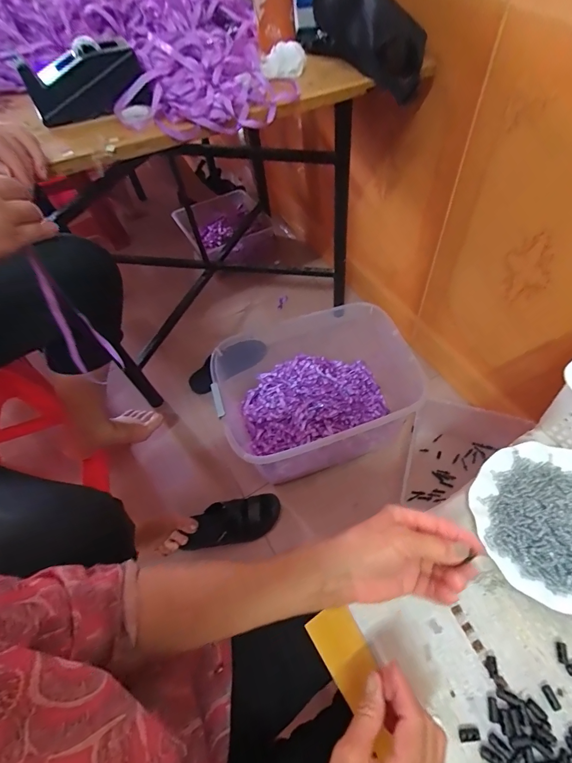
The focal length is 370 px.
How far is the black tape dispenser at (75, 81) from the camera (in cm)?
51.5
